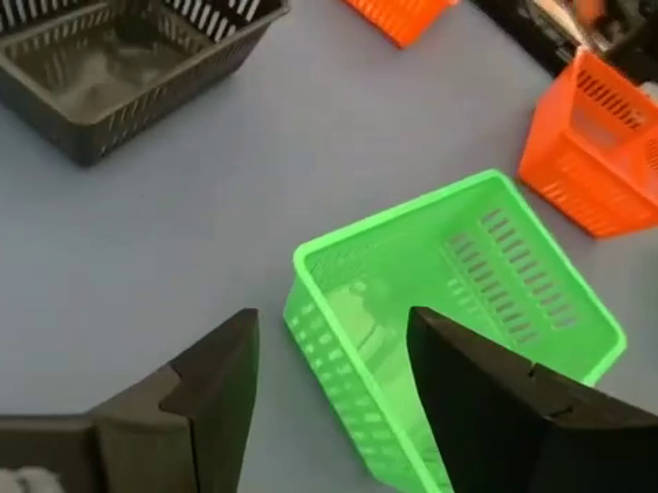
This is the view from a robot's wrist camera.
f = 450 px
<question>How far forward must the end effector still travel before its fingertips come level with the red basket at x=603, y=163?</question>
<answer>210 millimeters</answer>
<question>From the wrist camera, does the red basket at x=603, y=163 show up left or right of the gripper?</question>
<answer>right</answer>
